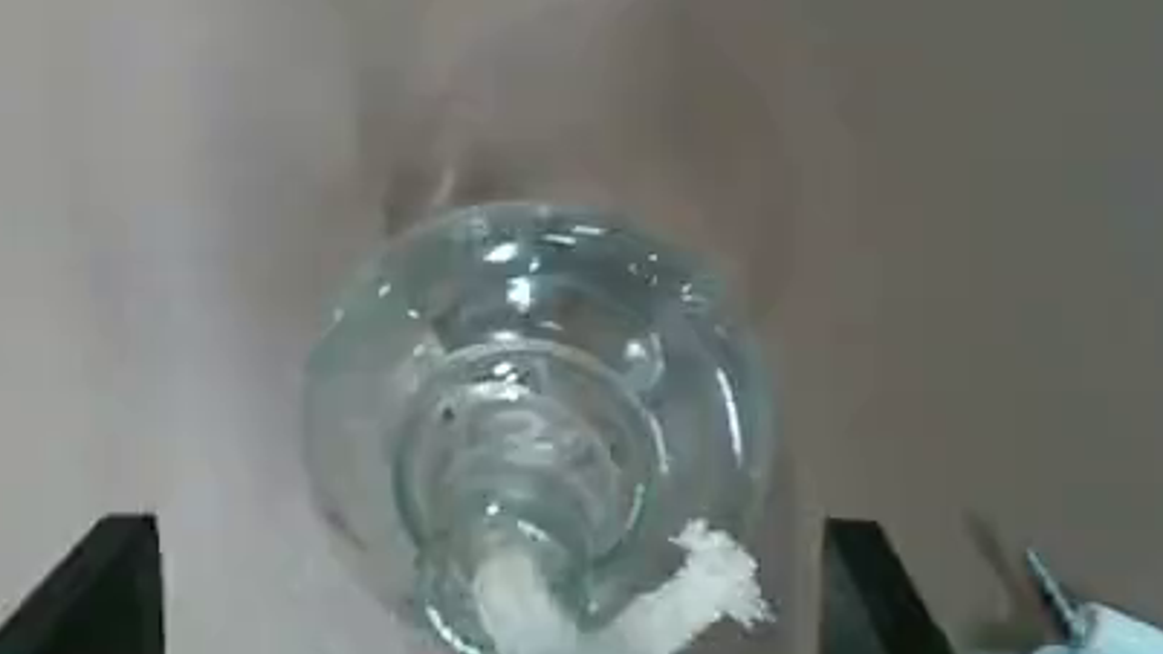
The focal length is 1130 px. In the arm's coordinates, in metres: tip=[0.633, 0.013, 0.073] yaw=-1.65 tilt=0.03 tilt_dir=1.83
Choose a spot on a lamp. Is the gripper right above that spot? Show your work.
Lamp: at (539, 432)
Where the gripper would land: (508, 494)
Error right in the picture ≈ 0.004 m
Error up in the picture ≈ 0.004 m
Picture right, in the arm's axes = (cos(yaw), sin(yaw)) = (cos(-1.65), sin(-1.65)) = (-0.079, -0.997)
Picture up, in the arm's axes = (-sin(yaw), cos(yaw)) = (0.997, -0.079)
Move = error right * picture right + error up * picture up = 0.004 * (-0.079, -0.997) + 0.004 * (0.997, -0.079) = (0.004, -0.004) m
New position = tip + move = (0.633, 0.013) + (0.004, -0.004) = (0.637, 0.009) m
Length of the move = sqrt(0.004^2 + (-0.004)^2) = 0.006 m
Lined up (within 0.02 m)? 0.006 < 0.02, so yes
